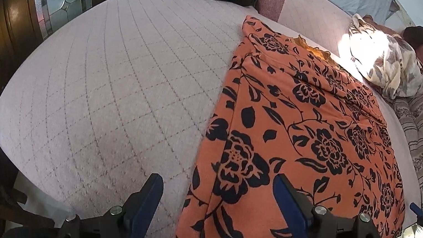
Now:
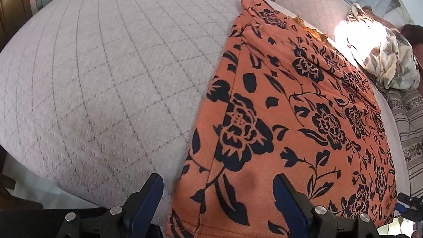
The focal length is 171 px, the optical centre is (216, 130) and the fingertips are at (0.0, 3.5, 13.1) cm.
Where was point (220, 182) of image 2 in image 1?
[218, 213]
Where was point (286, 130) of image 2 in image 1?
[283, 162]
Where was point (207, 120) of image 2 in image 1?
[206, 158]
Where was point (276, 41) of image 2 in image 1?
[276, 69]
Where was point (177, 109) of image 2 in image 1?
[180, 148]
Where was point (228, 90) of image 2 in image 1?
[226, 128]
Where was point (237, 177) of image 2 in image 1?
[234, 209]
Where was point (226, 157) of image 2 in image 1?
[223, 191]
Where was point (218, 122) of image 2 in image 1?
[216, 160]
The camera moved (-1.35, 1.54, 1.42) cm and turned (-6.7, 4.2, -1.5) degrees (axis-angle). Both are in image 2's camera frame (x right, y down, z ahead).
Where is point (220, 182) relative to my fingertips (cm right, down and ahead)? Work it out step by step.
Match in image 1: (218, 213)
Lens distortion: small
With the camera's turn undone = (218, 213) rotated by (6.7, -4.2, 1.5) degrees = (204, 190)
Disparity in x = 204 - 220 = -16 px
Pixels from centre = 204 - 216 = -12 px
Depth = (focal length * move right - pixels from centre * move ahead) / disparity = (171 * (-1.35) - (-12) * 1.42) / (-16) = (-230.85 - (-17.04)) / (-16) = -213.81 / (-16) = 13.4 cm
Right of the camera = (x - centre x) * depth / focal length = (220 - 216) * 13.4 / 171 = 0.3 cm
Down from the camera = (y - centre y) * depth / focal length = (182 - 130) * 13.4 / 171 = 4.1 cm
From the fingertips = (right, down, depth) - fingertips = (0.3, 4.1, 13.4) - (0.0, 3.5, 13.1) = (0.3, 0.6, 0.3) cm
Between the fingers? yes
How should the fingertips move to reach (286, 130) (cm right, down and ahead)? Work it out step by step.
Match in image 1: (283, 162)
Lens distortion: small
With the camera's turn undone = (283, 162) rotated by (6.7, -4.2, 1.5) degrees = (267, 143)
Disparity in x = 267 - 286 = -19 px
Pixels from centre = 267 - 216 = 51 px
Depth = (focal length * move right - pixels from centre * move ahead) / disparity = (171 * (-1.35) - 51 * 1.42) / (-19) = (-230.85 - 72.42) / (-19) = -303.27 / (-19) = 16.0 cm
Right of the camera ≈ 6.8 cm
Down from the camera ≈ 0.1 cm
From the fingertips = (right, down, depth) - fingertips = (6.8, 0.1, 16.0) - (0.0, 3.5, 13.1) = (6.8, -3.4, 2.9) cm
Between the fingers? no
